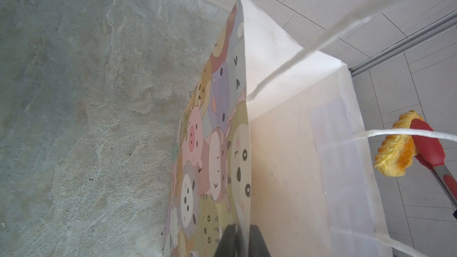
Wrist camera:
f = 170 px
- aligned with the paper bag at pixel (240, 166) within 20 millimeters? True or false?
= False.
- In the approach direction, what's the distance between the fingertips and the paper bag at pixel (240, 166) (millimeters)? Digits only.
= 8
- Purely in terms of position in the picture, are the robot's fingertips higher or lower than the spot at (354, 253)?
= Higher.
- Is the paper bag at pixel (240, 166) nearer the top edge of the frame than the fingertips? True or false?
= True.
